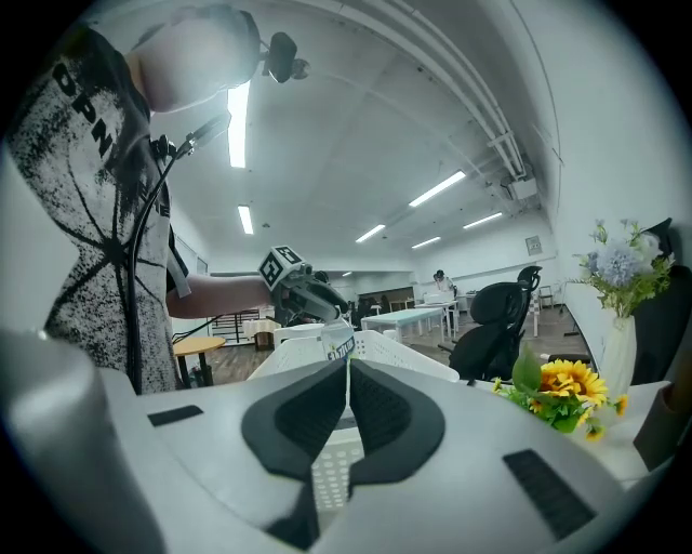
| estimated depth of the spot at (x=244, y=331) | 3.37 meters |
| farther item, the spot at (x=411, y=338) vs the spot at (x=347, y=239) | the spot at (x=347, y=239) |
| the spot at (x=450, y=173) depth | 3.05 meters |
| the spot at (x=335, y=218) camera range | 4.90 meters |
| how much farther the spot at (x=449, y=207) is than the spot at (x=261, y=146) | 2.18 meters |
